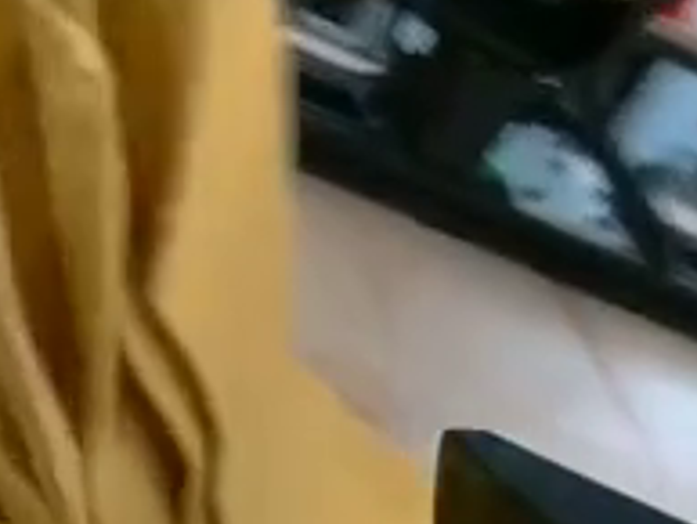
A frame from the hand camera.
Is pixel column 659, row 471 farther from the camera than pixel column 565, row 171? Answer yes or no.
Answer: No
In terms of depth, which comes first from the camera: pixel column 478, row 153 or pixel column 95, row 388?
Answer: Pixel column 95, row 388
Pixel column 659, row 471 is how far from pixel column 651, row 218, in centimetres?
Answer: 14.9cm
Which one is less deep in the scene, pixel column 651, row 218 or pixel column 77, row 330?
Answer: Pixel column 77, row 330
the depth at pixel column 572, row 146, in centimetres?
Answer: 52.5cm
